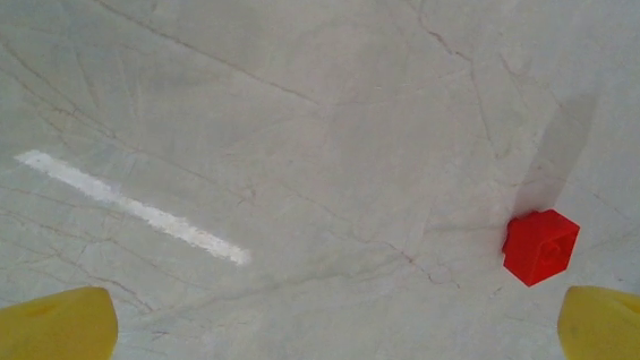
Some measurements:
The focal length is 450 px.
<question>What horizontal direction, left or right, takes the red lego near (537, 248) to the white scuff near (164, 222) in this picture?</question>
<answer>left</answer>
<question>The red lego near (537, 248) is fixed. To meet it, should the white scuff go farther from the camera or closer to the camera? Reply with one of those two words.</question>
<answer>farther</answer>
